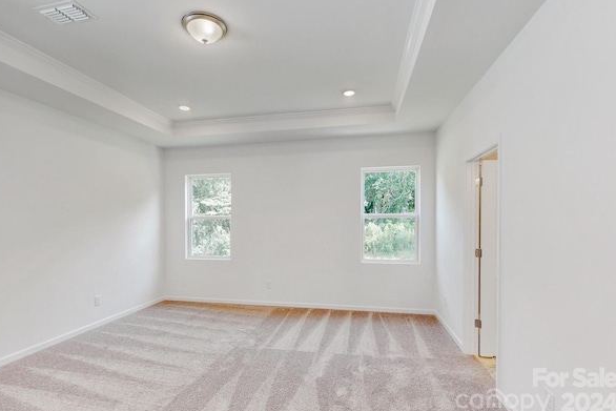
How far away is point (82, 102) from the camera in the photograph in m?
3.00

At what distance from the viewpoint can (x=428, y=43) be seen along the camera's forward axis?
205 cm

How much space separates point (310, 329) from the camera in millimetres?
3576

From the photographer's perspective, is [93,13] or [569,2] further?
[93,13]

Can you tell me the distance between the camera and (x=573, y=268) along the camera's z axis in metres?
1.45

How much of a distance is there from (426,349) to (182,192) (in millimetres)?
4202

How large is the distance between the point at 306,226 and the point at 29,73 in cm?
340

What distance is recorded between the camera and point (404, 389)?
2.31 metres

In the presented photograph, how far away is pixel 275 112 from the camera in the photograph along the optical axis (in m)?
3.92

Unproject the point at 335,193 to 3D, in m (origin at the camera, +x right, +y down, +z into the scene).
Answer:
(0.41, -0.17, 4.41)

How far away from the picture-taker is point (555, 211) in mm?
1586

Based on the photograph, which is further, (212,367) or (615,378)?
(212,367)

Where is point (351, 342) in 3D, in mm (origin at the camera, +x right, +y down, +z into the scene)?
(472, 1491, 3199)

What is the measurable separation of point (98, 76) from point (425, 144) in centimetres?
398

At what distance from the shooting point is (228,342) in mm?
3208

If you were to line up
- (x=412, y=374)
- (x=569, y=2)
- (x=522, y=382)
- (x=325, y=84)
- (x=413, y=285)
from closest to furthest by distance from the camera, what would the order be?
(x=569, y=2), (x=522, y=382), (x=412, y=374), (x=325, y=84), (x=413, y=285)

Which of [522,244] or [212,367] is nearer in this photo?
[522,244]

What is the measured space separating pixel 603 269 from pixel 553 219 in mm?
389

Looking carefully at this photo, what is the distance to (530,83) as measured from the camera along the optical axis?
6.00 feet

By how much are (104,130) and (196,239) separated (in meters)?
2.10

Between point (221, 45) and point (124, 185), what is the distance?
2783 mm

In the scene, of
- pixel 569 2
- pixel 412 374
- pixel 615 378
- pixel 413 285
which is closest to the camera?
pixel 615 378

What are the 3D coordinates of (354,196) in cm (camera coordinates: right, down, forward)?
(69, -14, 436)
